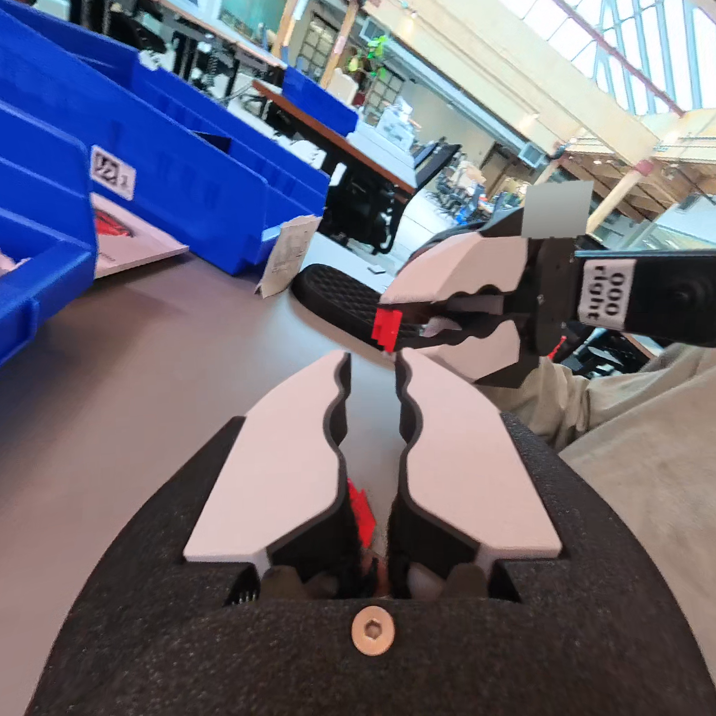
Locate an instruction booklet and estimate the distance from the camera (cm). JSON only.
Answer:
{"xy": [128, 241], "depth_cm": 32.4}

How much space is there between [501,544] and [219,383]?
9.24 inches

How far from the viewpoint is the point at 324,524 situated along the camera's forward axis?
0.07m

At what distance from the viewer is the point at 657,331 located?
183mm

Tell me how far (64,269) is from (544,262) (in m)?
0.25

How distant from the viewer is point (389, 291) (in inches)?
5.69

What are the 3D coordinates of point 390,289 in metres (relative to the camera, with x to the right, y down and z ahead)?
(0.014, -0.027, 0.145)

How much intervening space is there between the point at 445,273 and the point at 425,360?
0.165 feet

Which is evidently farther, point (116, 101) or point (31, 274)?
point (116, 101)

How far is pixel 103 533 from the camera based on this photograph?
0.16 metres

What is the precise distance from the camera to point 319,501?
0.07m

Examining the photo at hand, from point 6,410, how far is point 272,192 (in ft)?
1.40

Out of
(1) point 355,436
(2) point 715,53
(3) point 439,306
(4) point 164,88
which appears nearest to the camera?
(3) point 439,306

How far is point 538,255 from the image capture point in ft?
0.63

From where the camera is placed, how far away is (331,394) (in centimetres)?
10.3

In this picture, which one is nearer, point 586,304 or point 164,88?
point 586,304

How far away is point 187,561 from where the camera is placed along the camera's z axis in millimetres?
62

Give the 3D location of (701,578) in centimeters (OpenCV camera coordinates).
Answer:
(18.0, 11.5, 17.5)

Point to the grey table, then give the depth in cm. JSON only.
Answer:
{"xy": [175, 344], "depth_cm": 27.1}
